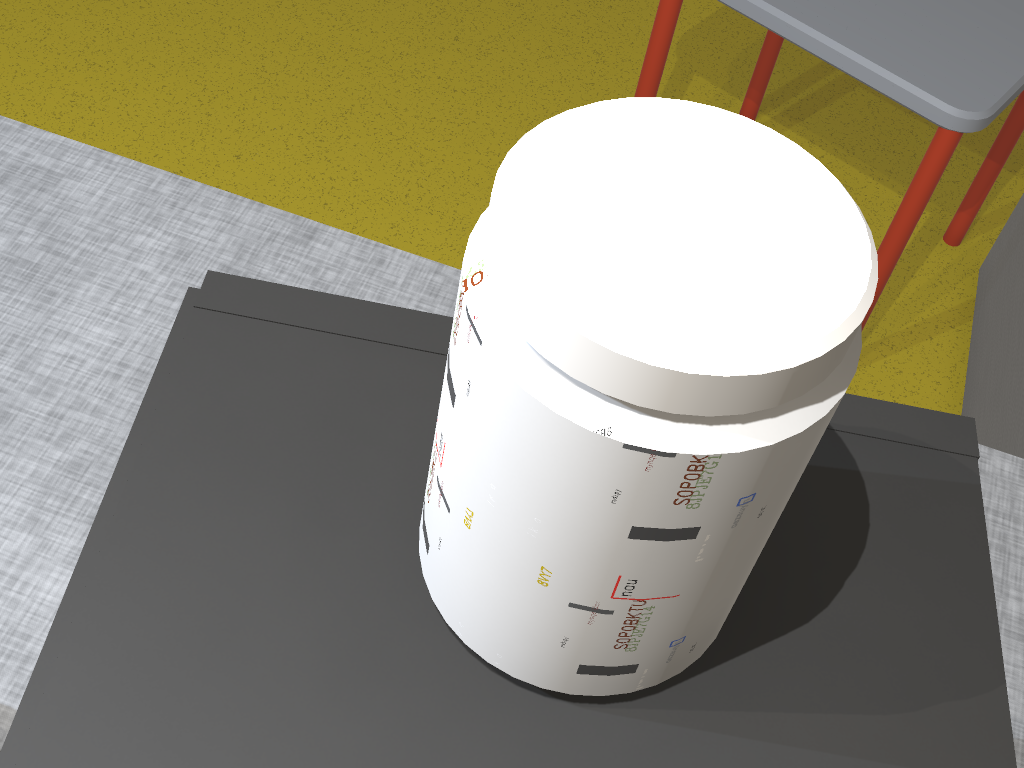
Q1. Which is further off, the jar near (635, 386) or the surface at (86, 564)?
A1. the surface at (86, 564)

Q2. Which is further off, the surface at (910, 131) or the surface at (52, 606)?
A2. the surface at (910, 131)

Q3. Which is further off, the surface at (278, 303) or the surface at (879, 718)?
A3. the surface at (278, 303)

